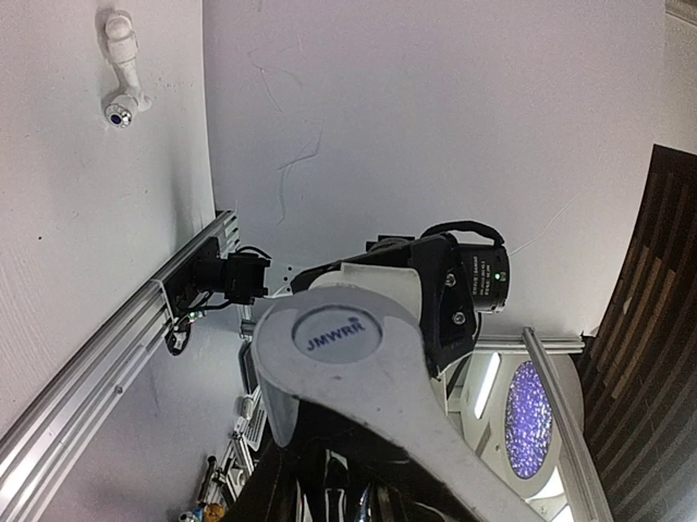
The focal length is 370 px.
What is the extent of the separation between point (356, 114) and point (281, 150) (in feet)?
0.548

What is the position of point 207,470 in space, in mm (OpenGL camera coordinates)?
(-290, -475, -687)

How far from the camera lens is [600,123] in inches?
23.59

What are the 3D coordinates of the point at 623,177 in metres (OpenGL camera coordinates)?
(0.623, 0.169, -0.637)

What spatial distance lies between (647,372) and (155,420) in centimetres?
249.4

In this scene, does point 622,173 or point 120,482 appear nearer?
point 120,482

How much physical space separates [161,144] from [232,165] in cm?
22.6

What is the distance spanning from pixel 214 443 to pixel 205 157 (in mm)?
623

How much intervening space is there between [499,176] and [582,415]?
2608mm

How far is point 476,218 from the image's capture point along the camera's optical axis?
28.84 inches

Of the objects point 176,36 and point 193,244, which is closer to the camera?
point 176,36

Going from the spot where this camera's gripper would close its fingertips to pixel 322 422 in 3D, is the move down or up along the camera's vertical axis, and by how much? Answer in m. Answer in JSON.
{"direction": "up", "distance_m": 0.018}

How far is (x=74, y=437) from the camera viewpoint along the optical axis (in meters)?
0.326

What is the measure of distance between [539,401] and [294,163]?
120.76 inches

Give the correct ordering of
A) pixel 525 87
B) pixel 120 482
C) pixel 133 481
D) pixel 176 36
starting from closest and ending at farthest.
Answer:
1. pixel 120 482
2. pixel 133 481
3. pixel 176 36
4. pixel 525 87

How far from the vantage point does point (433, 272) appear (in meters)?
0.178

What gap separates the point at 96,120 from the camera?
0.371 metres

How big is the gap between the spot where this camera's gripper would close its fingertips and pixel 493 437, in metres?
4.540

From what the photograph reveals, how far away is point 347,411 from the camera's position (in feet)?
0.228

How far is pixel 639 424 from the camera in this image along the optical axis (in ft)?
5.276

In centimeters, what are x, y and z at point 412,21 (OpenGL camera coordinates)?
(13.3, 42.8, -57.9)

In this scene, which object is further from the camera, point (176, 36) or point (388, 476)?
point (176, 36)

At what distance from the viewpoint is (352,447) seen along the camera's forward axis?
6.8 cm

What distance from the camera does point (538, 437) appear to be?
2582 millimetres

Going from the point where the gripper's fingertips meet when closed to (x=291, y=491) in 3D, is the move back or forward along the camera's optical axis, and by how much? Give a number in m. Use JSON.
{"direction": "back", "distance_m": 0.033}

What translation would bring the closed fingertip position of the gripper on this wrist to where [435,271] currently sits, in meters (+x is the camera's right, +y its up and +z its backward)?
(0.047, 0.044, -0.085)

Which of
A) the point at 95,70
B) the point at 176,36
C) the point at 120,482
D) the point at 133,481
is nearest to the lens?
the point at 95,70
